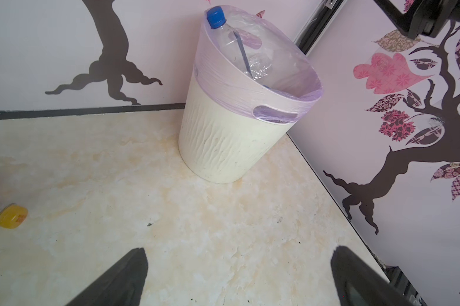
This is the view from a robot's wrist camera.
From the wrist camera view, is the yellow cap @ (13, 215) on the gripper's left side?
yes

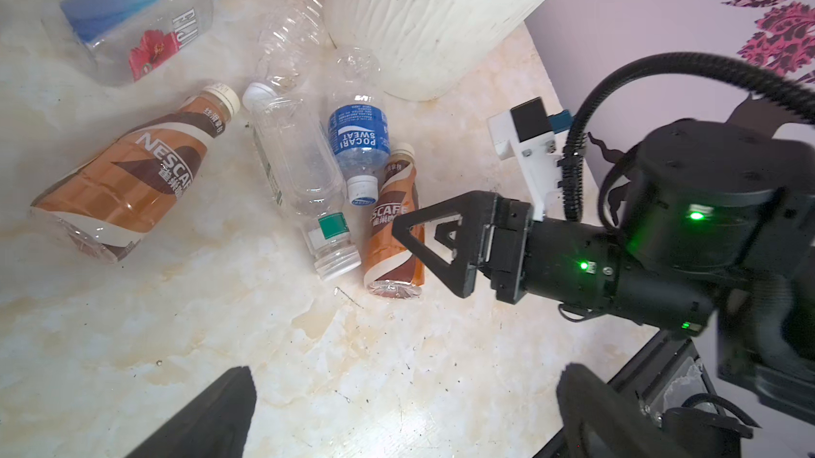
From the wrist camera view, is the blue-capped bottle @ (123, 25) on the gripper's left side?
yes

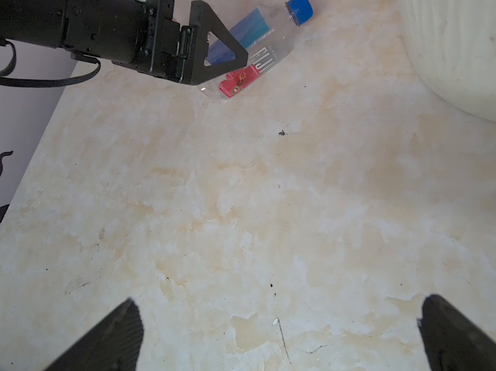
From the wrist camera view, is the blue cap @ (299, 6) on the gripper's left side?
no

